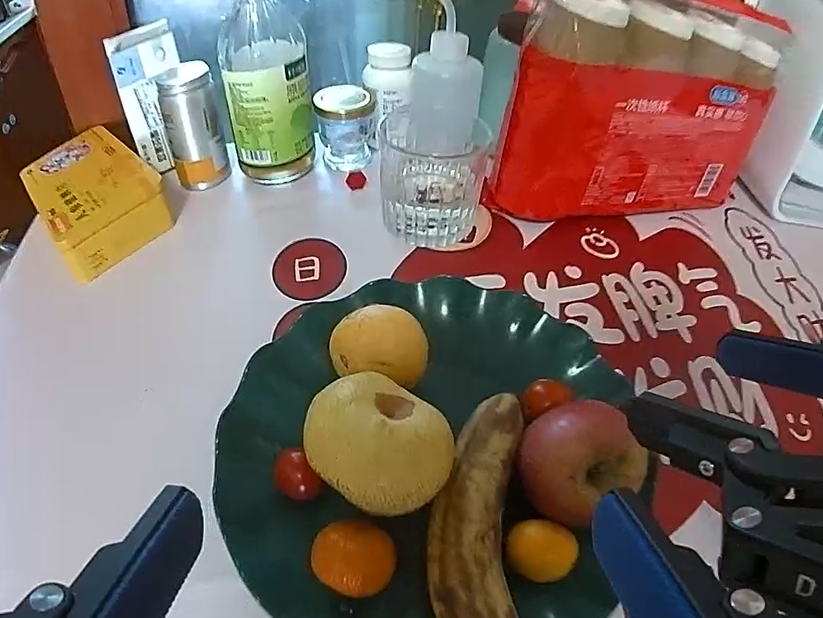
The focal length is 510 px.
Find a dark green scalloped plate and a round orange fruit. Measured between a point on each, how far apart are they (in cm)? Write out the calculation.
Dark green scalloped plate: pixel (263, 389), depth ≈ 28.6 cm
Round orange fruit: pixel (379, 345), depth ≈ 26.9 cm
Difference across the image ≈ 7.1 cm
Depth difference = 28.6 - 26.9 = 1.7 cm
Distance = √(difference across the image² + depth difference²) = √(7.1² + 1.7²) = 7.3 cm
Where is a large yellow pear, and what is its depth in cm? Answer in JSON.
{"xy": [379, 443], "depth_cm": 21.7}
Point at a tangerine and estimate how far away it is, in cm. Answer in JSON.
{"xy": [354, 558], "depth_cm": 21.5}
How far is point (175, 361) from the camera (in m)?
0.324
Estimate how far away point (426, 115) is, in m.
0.403
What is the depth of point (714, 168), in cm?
38.7
